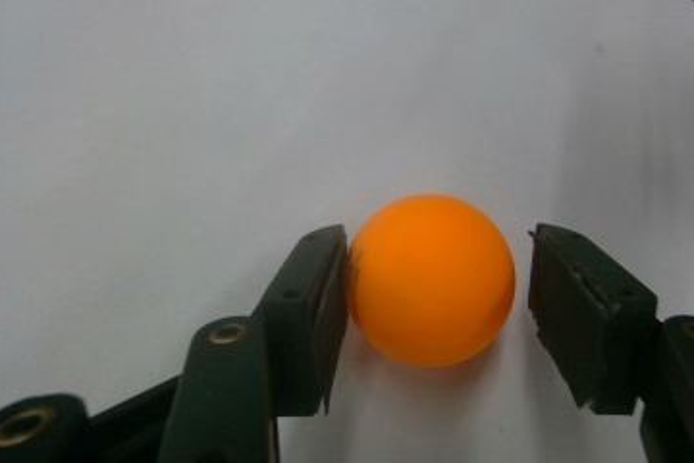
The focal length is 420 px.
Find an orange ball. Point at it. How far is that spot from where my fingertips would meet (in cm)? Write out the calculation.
Where the fingertips would meet: at (437, 255), depth ≈ 11.2 cm
Orange ball: at (430, 271), depth ≈ 7.1 cm
Forward = object depth - fingertip depth = 7.1 - 11.2 = -4.1 cm
Right of the fingertips ≈ -0.5 cm
Down from the fingertips ≈ 0.0 cm
Total distance = sqrt(forward^2 + right^2 + down^2) = sqrt((-4.1)^2 + (-0.5)^2 + 0.0^2) = 4.1 cm
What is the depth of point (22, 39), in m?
0.150
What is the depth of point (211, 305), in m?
0.108
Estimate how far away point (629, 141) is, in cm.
17.0
